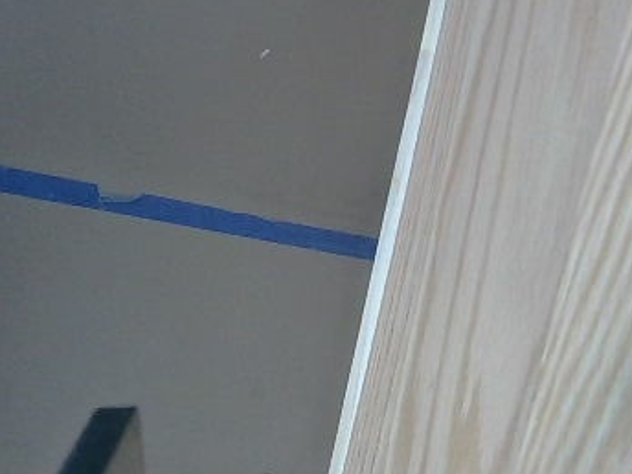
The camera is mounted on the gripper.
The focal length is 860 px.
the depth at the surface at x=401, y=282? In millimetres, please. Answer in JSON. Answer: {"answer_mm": 343}
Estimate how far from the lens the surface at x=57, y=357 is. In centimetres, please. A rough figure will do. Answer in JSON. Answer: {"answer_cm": 34}
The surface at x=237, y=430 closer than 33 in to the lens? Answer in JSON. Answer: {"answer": true}
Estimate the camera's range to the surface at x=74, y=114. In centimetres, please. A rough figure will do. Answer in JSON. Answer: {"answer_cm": 33}
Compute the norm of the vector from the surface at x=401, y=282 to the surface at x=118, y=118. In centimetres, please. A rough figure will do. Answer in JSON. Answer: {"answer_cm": 13}
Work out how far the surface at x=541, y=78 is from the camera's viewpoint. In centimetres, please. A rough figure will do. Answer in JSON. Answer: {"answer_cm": 26}
